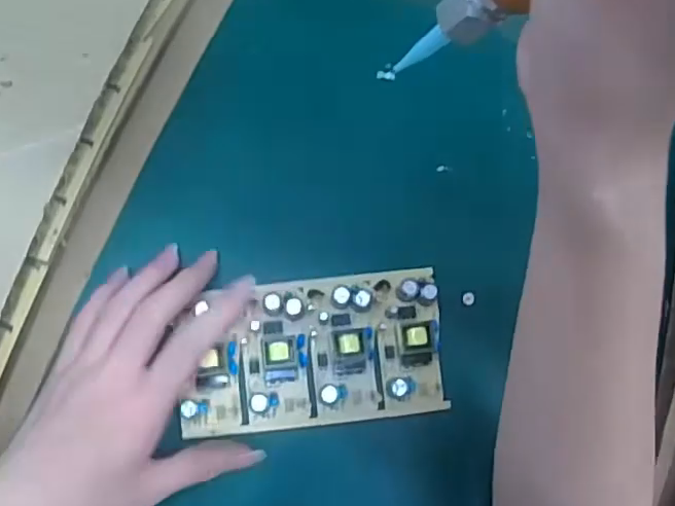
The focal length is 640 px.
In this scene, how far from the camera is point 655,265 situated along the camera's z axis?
0.162 meters

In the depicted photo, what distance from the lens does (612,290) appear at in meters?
0.163

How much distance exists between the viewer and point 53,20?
11.98 inches

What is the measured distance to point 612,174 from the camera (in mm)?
140

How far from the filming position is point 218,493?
0.306 m

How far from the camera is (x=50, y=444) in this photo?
254 millimetres

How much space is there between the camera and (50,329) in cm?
30.9

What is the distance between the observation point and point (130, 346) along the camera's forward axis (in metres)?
0.281

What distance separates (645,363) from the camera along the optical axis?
7.59 inches
